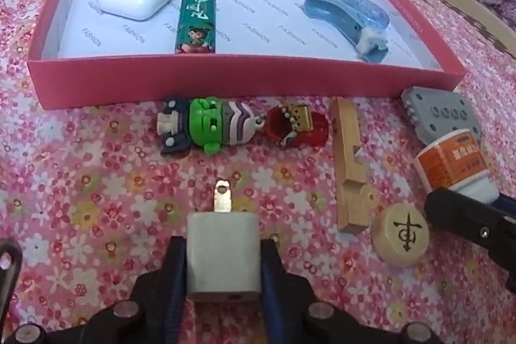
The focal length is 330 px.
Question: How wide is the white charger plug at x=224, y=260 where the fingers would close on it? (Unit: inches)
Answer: Looks like 1.0 in.

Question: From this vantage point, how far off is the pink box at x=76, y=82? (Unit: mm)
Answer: The depth is 138 mm.

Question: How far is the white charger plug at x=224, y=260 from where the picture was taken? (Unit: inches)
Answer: Around 4.1 in.

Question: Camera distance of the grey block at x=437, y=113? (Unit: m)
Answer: 0.167 m.

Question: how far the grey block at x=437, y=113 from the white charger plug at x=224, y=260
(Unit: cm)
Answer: They're about 16.1 cm apart.

